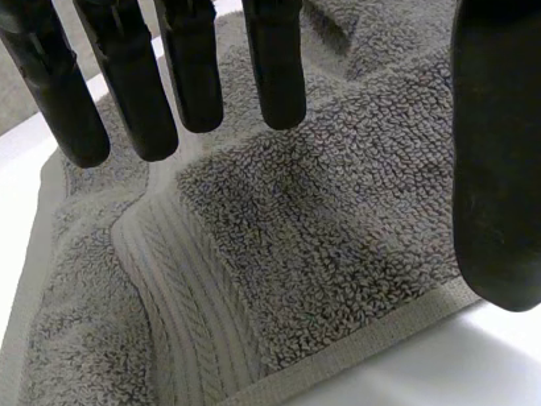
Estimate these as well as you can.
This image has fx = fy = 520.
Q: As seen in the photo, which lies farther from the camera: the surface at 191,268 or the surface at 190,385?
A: The surface at 191,268.
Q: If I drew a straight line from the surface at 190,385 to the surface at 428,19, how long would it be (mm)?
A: 198 mm.
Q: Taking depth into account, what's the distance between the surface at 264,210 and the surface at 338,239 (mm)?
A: 30 mm.
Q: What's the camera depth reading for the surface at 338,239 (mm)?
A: 158 mm.
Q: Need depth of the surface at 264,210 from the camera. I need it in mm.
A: 176 mm.
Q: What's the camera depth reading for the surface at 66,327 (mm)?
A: 184 mm.
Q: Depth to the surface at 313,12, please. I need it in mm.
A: 317 mm.
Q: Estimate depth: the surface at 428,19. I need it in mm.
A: 247 mm.
